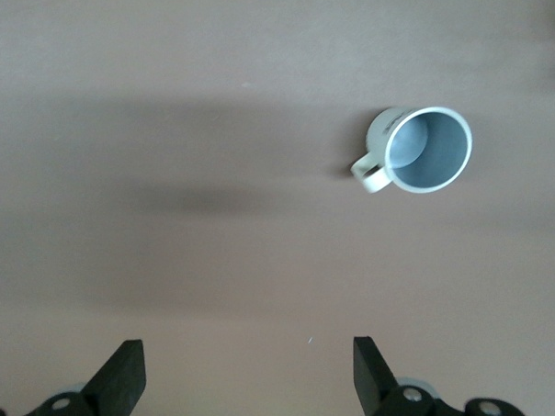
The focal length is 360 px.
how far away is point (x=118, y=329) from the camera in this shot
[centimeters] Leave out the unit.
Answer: 52.4
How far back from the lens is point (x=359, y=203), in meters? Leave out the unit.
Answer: 0.458
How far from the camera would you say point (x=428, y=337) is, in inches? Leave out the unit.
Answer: 20.6
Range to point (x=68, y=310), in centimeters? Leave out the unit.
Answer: 51.5
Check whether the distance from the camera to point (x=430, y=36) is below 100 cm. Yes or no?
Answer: Yes.
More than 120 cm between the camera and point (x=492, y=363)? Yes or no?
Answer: No.
